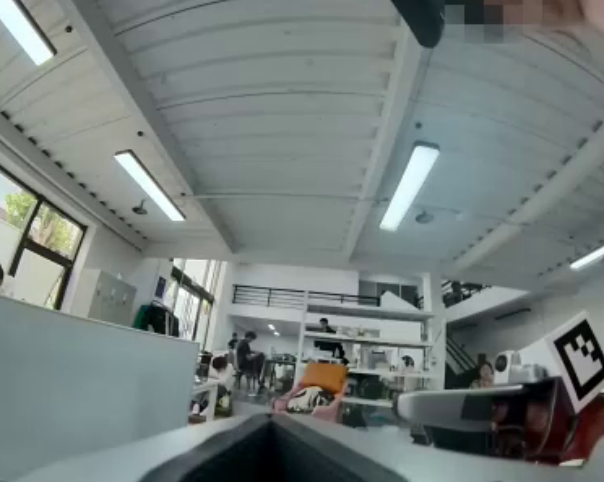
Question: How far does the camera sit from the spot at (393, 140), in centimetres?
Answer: around 197.1 centimetres

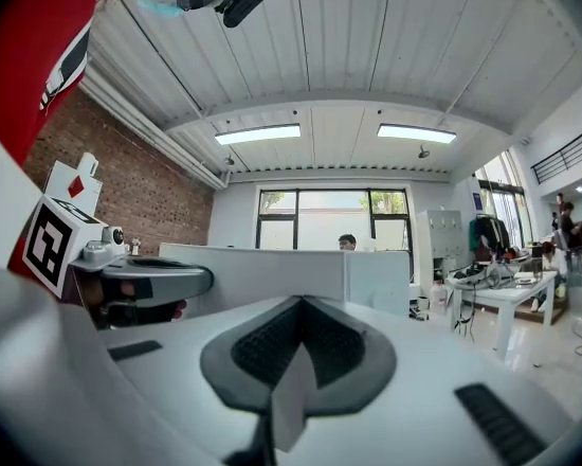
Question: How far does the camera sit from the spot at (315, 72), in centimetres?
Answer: around 122.4 centimetres

